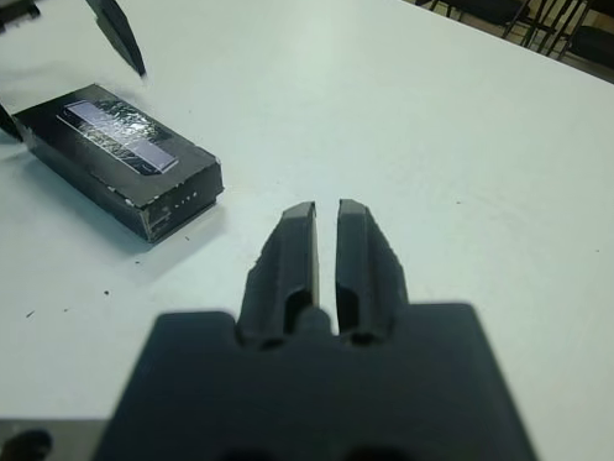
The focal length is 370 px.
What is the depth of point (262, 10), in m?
0.465
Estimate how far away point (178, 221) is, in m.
0.210
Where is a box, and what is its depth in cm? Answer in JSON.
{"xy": [155, 179], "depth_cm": 19.5}
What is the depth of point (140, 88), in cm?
30.4
